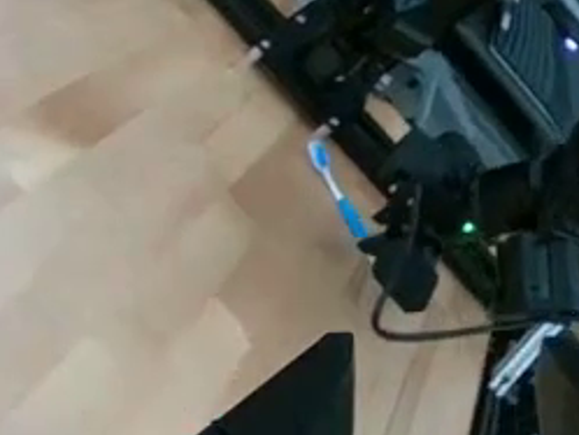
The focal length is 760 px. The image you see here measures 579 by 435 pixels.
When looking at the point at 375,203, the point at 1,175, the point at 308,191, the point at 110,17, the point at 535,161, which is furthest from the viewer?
the point at 375,203

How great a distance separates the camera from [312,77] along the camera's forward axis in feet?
2.629

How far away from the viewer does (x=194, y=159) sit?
0.650 metres

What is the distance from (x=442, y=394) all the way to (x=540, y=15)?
986 millimetres

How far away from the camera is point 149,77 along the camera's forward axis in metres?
0.666

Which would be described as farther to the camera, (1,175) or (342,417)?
(1,175)

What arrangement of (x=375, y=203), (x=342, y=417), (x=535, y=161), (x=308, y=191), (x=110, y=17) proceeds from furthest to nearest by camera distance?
(x=375, y=203)
(x=308, y=191)
(x=110, y=17)
(x=535, y=161)
(x=342, y=417)

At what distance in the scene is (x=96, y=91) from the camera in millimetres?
612

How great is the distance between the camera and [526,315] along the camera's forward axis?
0.564 metres

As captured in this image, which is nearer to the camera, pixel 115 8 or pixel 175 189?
pixel 175 189

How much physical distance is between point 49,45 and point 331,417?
1.896 feet

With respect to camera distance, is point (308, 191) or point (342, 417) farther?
point (308, 191)

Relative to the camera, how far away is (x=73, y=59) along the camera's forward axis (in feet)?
2.010

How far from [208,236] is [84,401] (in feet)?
0.608

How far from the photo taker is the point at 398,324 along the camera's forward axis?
2.377ft

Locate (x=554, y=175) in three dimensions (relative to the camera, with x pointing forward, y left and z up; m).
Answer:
(0.567, -0.207, 0.033)

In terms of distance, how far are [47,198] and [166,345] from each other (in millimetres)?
126

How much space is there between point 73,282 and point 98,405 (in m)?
0.084

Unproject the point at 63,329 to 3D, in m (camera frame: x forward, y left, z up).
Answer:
(0.478, 0.137, -0.069)

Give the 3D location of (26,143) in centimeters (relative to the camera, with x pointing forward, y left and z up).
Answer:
(53.7, 17.7, 5.0)

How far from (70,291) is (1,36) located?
0.207 metres

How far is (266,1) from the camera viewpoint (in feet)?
2.765

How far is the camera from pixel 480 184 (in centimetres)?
62.9
